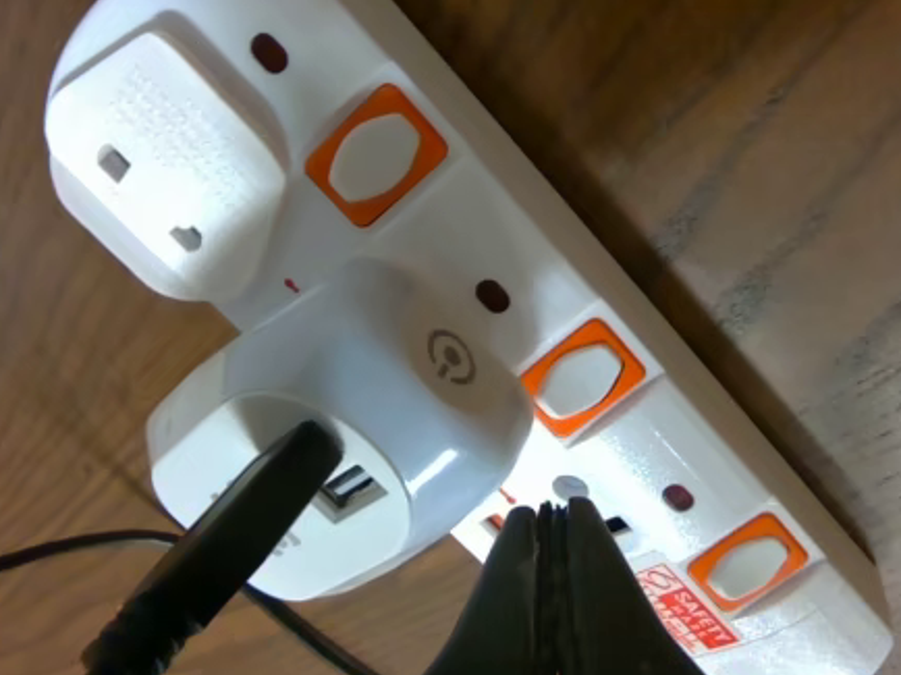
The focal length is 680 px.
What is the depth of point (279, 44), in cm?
10.9
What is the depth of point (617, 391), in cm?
12.7
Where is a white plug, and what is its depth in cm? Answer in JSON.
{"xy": [167, 165], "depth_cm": 12.1}
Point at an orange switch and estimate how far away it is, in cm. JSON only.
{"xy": [383, 148], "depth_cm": 11.5}
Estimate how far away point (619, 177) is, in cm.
12.9
